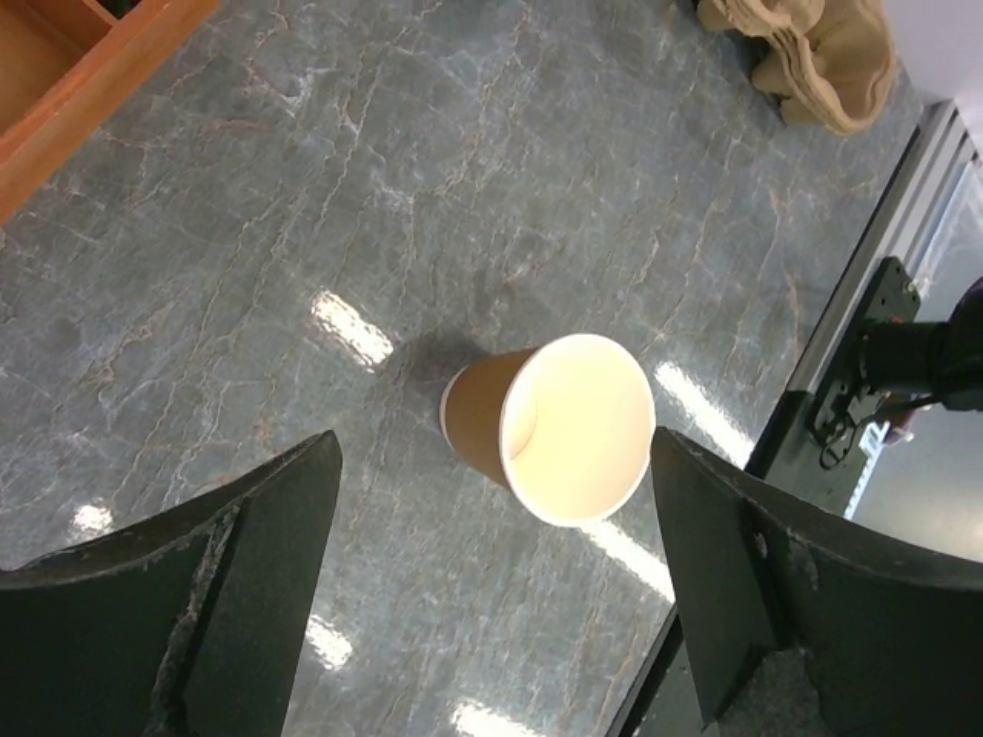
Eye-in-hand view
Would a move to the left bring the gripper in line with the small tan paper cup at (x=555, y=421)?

nope

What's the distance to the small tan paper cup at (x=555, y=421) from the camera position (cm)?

35.1

